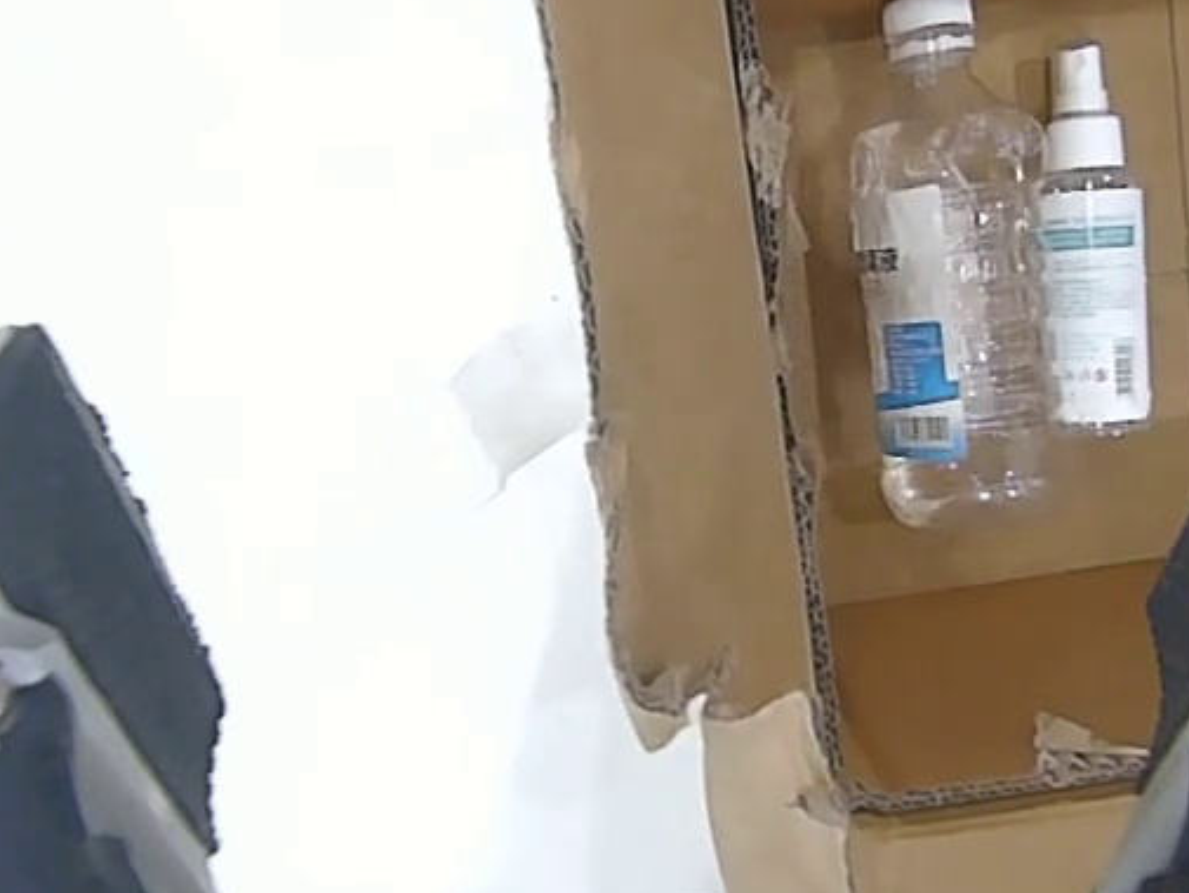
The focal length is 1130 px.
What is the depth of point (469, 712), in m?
0.442
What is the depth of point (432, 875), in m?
0.447
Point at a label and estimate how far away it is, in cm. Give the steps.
Position in the image: (1098, 225)
Edges: (1088, 190), (1101, 425)
Apparent size = sqrt((1101 - 1088)^2 + (425 - 190)^2) = 235 px
Actual size: about 7.9 cm
Distance from the camera = focal length * actual size / apparent size = 1130 * 7.9 / 235 = 38.0 cm
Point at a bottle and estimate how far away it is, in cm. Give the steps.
Position in the image: (950, 173)
Edges: (858, 259), (1040, 255)
Apparent size = sqrt((1040 - 858)^2 + (259 - 255)^2) = 182 px
Actual size: about 6.3 cm
Distance from the camera = focal length * actual size / apparent size = 1130 * 6.3 / 182 = 39.1 cm
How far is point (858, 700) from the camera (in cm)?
35.6
